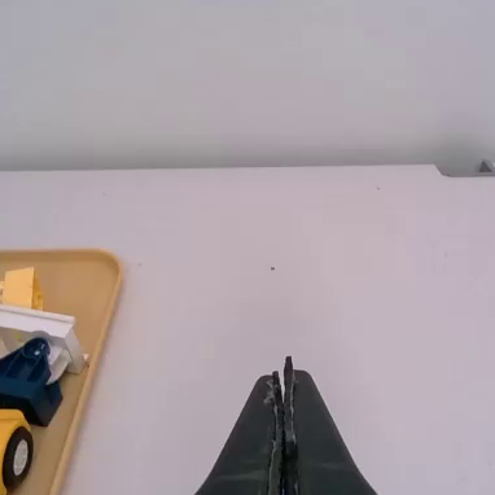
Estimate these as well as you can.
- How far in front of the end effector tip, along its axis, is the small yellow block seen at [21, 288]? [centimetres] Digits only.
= 22.4
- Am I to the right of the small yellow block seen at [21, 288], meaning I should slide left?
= Yep
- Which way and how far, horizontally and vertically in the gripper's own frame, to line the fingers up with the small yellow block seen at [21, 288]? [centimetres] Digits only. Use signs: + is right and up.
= (-17.5, -12.5)
